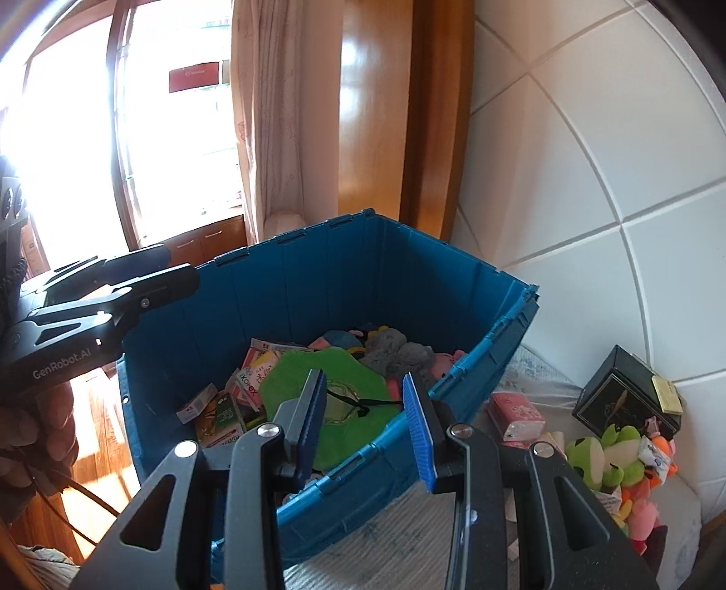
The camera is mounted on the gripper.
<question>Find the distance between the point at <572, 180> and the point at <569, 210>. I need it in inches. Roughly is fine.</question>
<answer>3 in</answer>
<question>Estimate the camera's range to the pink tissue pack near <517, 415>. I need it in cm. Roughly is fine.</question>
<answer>45 cm</answer>
